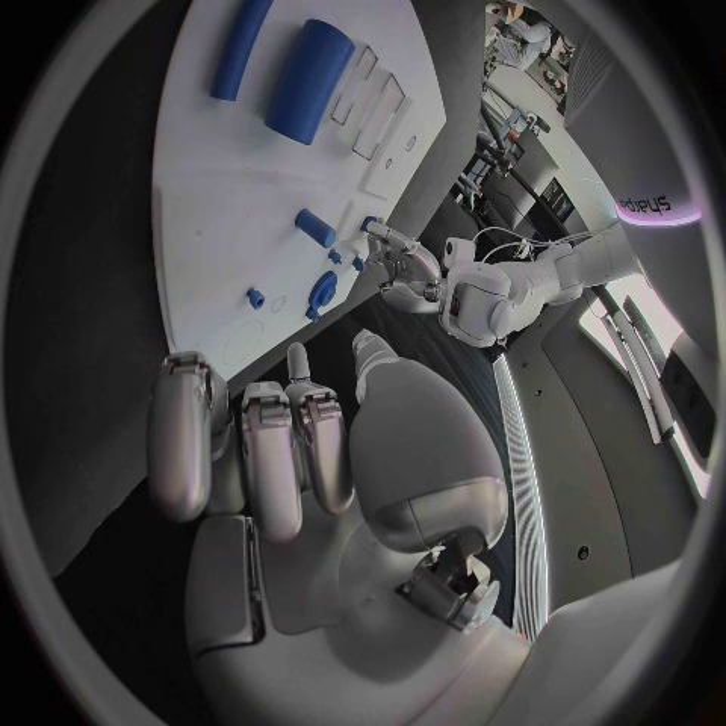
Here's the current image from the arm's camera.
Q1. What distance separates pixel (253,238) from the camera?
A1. ~5.3 inches

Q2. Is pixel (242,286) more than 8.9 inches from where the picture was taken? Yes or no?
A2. no

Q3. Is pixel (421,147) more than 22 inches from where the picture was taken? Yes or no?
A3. no

